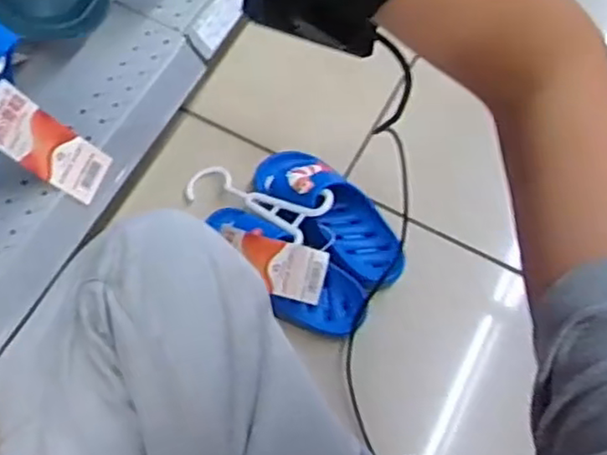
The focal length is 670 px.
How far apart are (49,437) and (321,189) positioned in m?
0.383

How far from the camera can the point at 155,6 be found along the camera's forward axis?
80.8 centimetres

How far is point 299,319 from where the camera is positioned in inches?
29.25

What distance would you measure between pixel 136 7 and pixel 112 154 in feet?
0.658

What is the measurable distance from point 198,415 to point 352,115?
573 millimetres

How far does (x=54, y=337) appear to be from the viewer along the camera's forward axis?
0.586 m

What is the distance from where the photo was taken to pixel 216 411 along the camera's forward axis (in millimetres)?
539

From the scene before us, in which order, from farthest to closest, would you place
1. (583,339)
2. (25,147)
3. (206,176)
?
(206,176) → (25,147) → (583,339)

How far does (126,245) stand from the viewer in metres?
0.551

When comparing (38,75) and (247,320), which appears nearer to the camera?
(247,320)

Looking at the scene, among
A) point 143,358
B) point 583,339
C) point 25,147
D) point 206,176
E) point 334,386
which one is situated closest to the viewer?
point 583,339

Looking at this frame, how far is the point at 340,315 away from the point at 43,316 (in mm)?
323

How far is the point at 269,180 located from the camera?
82.2 cm

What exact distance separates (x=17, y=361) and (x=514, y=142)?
1.646 ft

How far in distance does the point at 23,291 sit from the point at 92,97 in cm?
22.9

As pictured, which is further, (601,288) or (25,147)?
(25,147)

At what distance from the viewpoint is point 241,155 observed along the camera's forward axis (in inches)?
34.04

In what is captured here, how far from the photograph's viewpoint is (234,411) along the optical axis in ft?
1.763

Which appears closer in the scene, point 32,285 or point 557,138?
point 557,138

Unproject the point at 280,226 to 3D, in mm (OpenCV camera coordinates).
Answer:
(-26, -1, 767)

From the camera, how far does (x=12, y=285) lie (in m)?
0.660

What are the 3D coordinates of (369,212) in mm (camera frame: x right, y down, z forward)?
(79, -18, 805)

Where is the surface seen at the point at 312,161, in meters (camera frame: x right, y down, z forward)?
(0.011, -0.081, 0.813)
